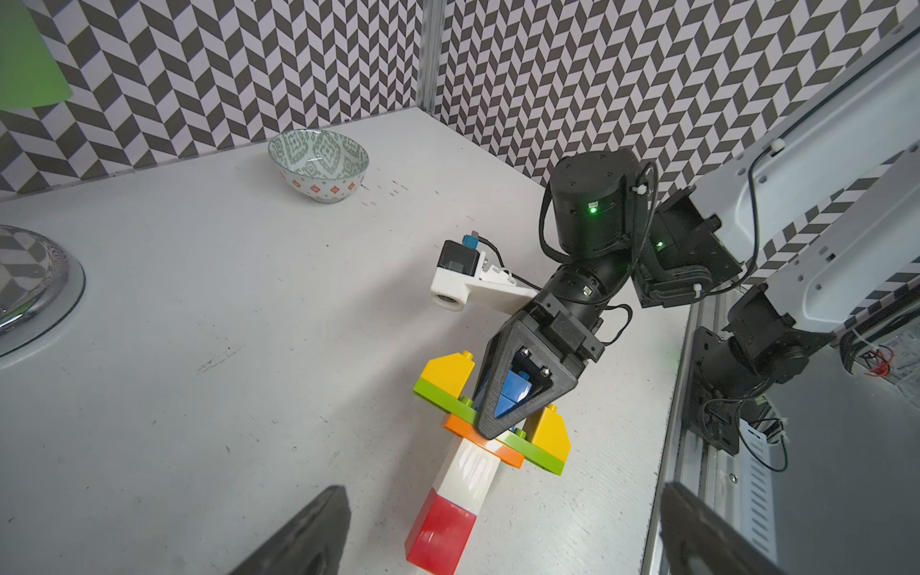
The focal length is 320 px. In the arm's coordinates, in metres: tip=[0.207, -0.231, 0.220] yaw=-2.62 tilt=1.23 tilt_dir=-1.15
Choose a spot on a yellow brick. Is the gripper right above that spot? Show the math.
Yellow brick: at (448, 370)
Where the gripper would land: (426, 557)
Error right in the image ≈ 0.002 m
Error up in the image ≈ 0.099 m
Image right, in the arm's axes = (cos(yaw), sin(yaw)) = (cos(-2.62), sin(-2.62)) = (-0.867, -0.498)
Image up, in the arm's axes = (-sin(yaw), cos(yaw)) = (0.498, -0.867)
Move = error right · image right + error up · image up = 0.002 · (-0.867, -0.498) + 0.099 · (0.498, -0.867) = (0.048, -0.087) m
Goal = tip + move = (0.207, -0.231) + (0.048, -0.087) = (0.255, -0.318) m
Distance to move = √(0.048² + (-0.087)²) = 0.099 m
Lined up (within 0.02 m)? 0.099 ≥ 0.02, so no
